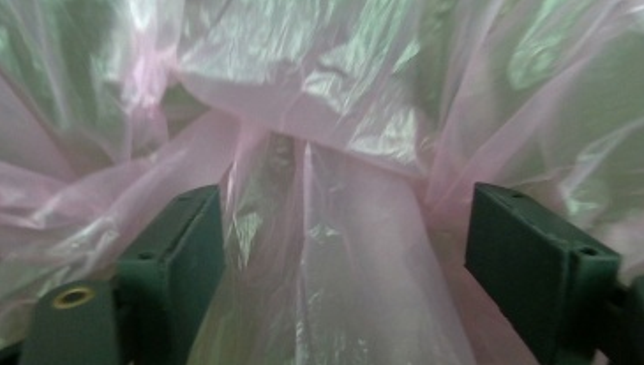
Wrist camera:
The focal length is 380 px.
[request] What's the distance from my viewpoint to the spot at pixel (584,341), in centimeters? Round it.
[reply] 6 centimeters
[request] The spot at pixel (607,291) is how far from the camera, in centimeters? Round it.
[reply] 6 centimeters
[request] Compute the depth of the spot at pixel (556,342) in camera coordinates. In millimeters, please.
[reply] 64 millimeters
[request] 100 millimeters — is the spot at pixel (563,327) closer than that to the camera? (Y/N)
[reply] Y
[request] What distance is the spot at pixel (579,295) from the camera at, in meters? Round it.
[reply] 0.06 meters
